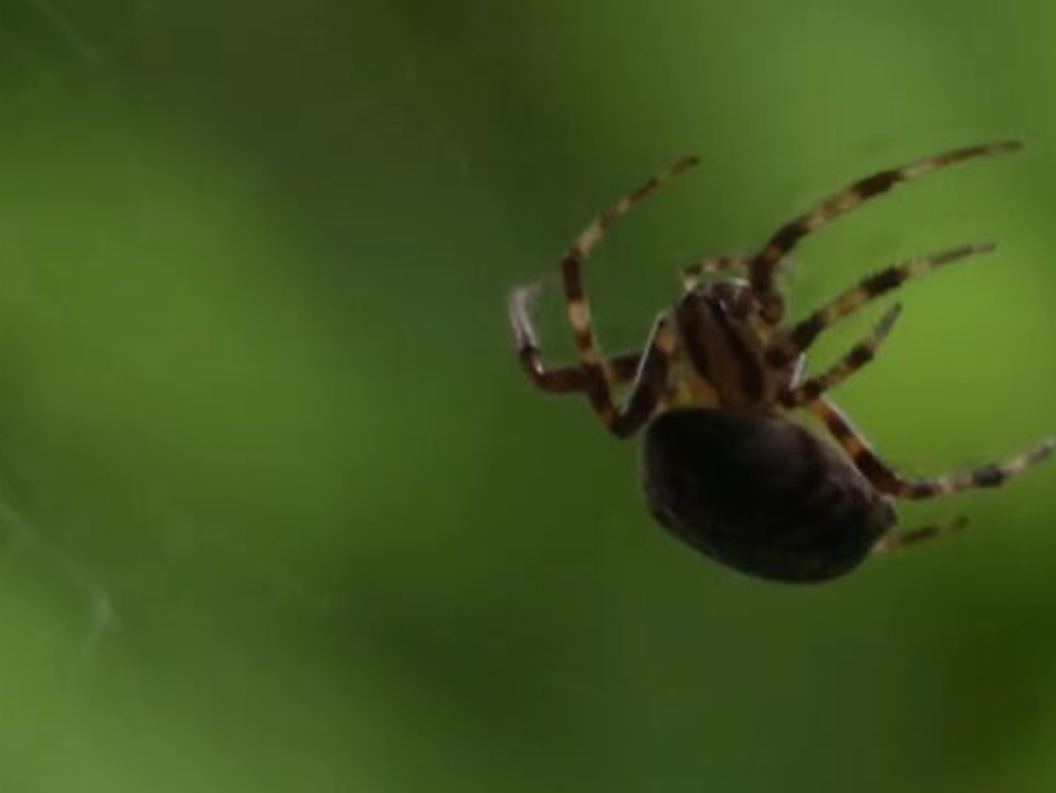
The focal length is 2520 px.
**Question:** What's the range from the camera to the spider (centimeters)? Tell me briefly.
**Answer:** Somewhere near 9 cm.

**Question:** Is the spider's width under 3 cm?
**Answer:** Yes.

